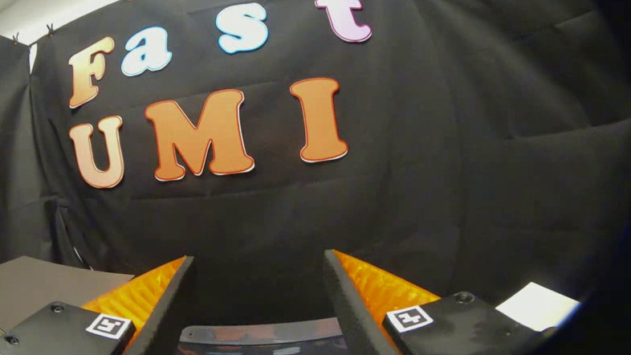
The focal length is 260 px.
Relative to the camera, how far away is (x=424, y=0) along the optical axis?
0.849 m

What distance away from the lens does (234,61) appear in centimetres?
81.5

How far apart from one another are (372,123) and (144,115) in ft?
2.811

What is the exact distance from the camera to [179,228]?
34.47 inches

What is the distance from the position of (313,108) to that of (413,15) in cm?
72.6

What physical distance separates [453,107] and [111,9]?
5.531 ft

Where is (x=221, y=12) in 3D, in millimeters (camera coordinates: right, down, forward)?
(-341, -758, 784)

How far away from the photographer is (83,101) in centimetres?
72.7

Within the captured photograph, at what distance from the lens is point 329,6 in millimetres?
844

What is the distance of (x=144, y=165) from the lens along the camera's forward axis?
81.5 centimetres

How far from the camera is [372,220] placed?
95.8 cm

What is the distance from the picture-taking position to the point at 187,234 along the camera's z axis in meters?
0.883

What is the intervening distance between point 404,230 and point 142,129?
1112 mm

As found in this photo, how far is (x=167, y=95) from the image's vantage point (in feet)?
2.603

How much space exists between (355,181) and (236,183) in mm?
420

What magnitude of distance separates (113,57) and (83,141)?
17.83 inches

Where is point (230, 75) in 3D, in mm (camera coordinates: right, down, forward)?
(-294, -414, 819)

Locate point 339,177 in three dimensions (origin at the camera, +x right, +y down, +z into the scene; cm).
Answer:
(8.8, 0.0, 91.8)
